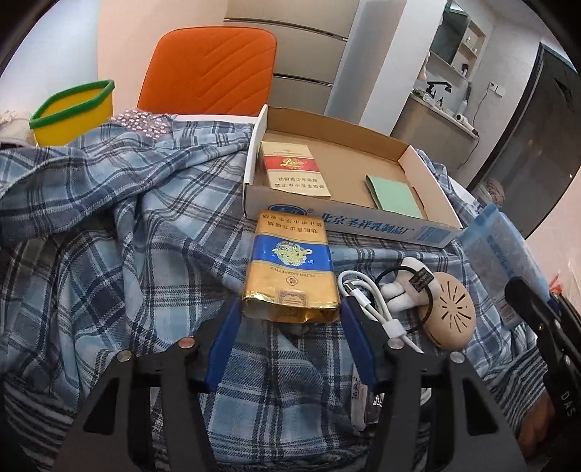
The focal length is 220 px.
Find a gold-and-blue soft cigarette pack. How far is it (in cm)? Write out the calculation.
Position in the image: (291, 265)
Opposite edges: (249, 262), (334, 274)
Span in pixels = sqrt((334 - 249)**2 + (274 - 262)**2) = 86 px
Actual span ~ 5.2 cm
Depth = focal length * actual span / span in pixels = 220 * 5.2 / 86 = 13.3 cm
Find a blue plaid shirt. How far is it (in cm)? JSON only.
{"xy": [127, 236], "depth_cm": 12.5}
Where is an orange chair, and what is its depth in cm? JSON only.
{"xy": [211, 69], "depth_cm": 39.6}
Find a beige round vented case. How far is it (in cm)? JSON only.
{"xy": [454, 309], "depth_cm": 16.1}
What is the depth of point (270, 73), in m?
0.402
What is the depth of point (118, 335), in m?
0.105
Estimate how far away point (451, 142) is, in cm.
115.9
